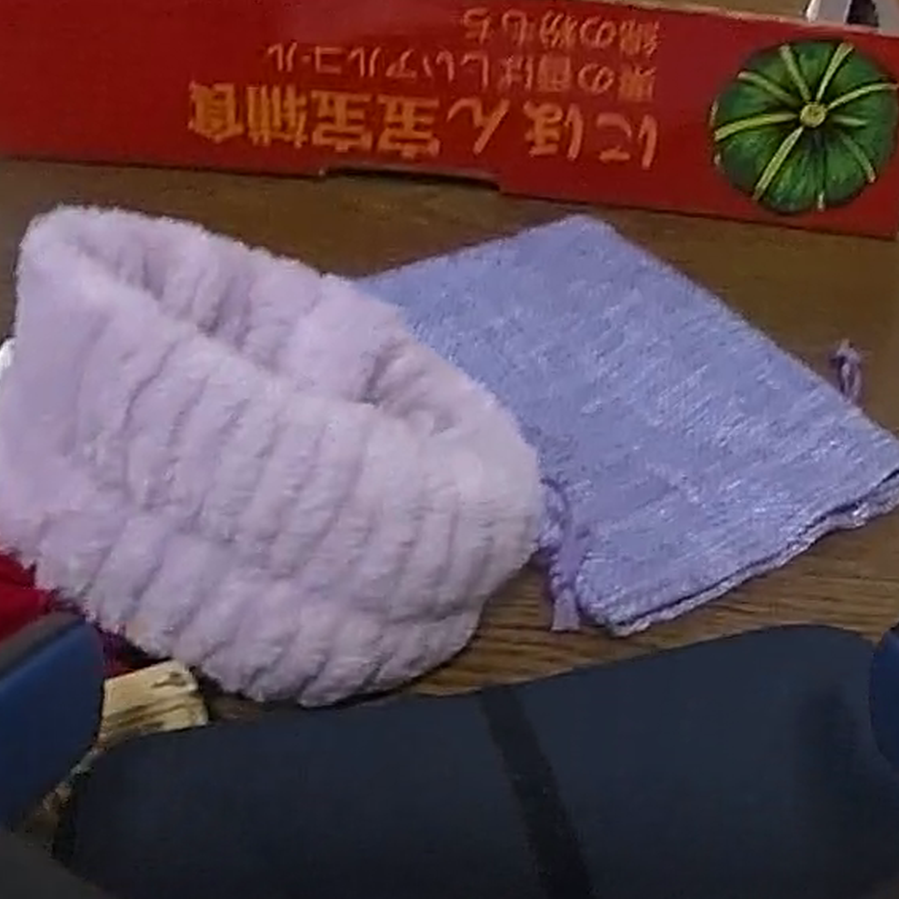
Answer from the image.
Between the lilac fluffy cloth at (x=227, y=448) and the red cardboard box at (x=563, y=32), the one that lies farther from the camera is the red cardboard box.
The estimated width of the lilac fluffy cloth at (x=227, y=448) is nine centimetres.
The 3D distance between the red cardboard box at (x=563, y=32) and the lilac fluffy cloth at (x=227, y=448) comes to twenty-one centimetres.
